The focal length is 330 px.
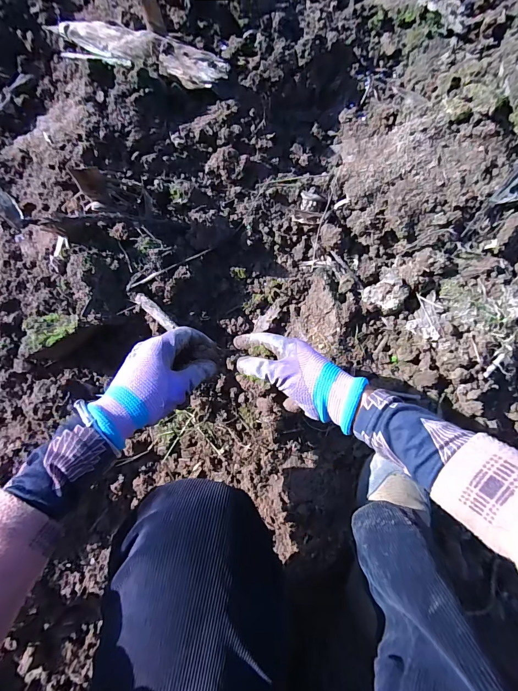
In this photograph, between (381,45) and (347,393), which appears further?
(381,45)

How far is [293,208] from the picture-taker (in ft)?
1.705

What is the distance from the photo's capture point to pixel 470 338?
44.8 centimetres

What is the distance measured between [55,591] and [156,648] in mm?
347

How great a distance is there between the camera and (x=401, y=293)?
47.8cm

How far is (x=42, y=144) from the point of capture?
20.10 inches

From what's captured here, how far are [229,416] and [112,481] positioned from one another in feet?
0.732

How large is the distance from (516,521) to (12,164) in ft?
2.495

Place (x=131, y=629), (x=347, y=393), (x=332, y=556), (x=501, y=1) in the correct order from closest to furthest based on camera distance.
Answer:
(x=131, y=629), (x=347, y=393), (x=332, y=556), (x=501, y=1)

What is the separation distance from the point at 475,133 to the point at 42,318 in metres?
0.686

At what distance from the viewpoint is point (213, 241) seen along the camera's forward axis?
501mm

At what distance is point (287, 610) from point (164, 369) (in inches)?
14.29

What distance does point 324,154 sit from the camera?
55.8cm

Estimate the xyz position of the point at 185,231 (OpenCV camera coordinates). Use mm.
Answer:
(-113, -174, 503)

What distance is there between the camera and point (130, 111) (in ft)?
1.541

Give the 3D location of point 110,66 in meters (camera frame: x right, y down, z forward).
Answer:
(-0.218, -0.408, 0.483)

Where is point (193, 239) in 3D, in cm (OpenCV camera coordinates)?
(-10.1, -16.2, 50.5)

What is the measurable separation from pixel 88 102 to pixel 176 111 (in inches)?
4.82

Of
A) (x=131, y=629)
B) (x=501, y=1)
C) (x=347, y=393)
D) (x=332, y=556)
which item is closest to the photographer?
(x=131, y=629)

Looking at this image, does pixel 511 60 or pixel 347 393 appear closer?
pixel 347 393

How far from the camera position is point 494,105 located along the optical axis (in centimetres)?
46.0

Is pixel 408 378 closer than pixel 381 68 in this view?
Yes

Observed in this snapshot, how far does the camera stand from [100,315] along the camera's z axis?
47.0 cm
